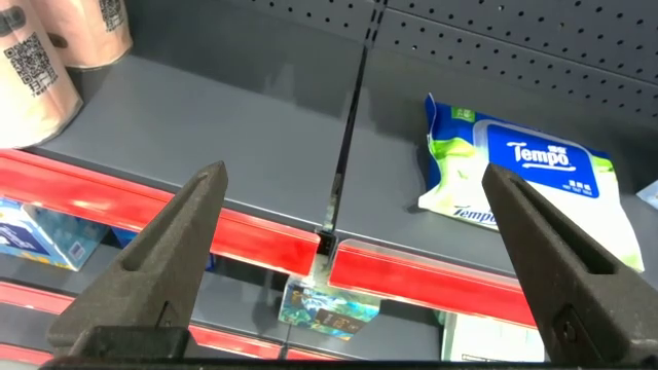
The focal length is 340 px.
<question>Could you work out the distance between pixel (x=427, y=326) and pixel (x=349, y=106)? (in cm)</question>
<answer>49.5 cm</answer>
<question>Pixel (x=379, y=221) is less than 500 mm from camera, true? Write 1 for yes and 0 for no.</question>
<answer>1</answer>
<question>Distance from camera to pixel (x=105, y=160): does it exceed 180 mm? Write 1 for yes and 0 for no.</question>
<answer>1</answer>
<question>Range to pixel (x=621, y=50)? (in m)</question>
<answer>0.397 m</answer>
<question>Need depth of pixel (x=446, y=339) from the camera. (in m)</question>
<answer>0.605 m</answer>
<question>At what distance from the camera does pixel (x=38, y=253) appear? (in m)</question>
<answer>0.553 m</answer>
